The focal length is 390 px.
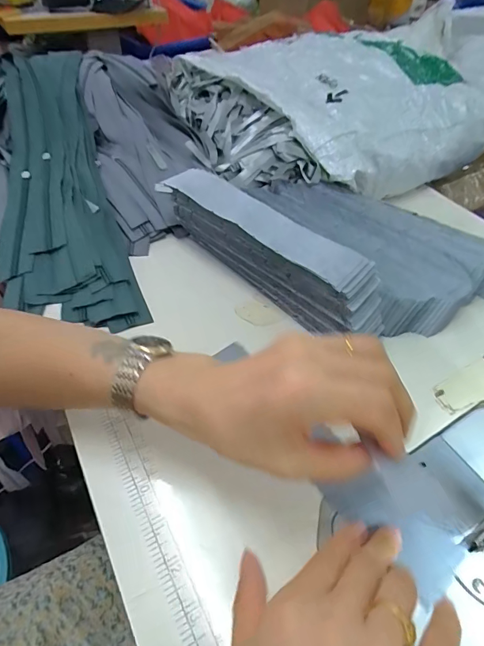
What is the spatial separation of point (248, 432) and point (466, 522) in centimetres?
17.3

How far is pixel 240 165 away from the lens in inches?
18.77

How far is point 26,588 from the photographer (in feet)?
1.475

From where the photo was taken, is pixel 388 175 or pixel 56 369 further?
pixel 388 175

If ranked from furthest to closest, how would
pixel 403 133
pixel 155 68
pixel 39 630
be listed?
pixel 155 68 > pixel 403 133 > pixel 39 630

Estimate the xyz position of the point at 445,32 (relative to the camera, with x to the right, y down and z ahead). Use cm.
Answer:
(43.1, -61.7, 78.0)

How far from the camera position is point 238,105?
548mm

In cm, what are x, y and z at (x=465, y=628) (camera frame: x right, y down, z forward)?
(12.6, 17.1, 22.7)

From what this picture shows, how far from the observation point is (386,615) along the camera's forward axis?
0.615 ft

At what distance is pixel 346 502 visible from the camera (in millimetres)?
271

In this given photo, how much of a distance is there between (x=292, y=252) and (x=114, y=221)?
0.221 meters

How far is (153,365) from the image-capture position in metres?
0.248

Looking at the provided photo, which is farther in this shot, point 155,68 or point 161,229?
point 155,68

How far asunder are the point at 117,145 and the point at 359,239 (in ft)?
1.126

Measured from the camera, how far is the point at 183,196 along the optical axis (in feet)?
1.284

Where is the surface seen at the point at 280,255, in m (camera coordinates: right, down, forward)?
(0.034, -0.059, 0.332)

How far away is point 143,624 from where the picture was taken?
22.7 cm

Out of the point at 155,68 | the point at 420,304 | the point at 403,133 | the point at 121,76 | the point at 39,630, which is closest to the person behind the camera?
the point at 420,304

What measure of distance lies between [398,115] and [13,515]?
1.063m

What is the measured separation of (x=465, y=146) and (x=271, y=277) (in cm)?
40.6

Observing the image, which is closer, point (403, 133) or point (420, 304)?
point (420, 304)

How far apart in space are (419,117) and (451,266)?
261mm

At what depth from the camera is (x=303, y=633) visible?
0.594 feet
